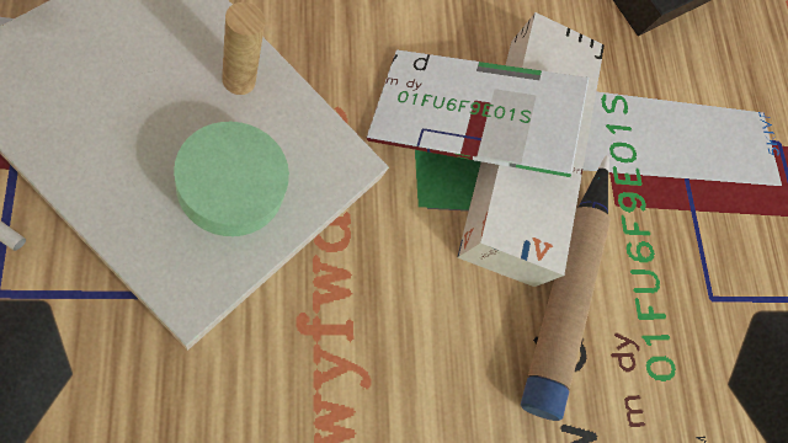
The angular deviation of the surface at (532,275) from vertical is 0°.
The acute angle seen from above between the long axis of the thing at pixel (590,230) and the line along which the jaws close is 70°.
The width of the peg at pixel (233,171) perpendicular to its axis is 4 centimeters.
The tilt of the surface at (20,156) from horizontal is 1°.
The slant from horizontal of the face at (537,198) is 0°.
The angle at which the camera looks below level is 65°.
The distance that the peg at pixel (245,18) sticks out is 4 centimeters.
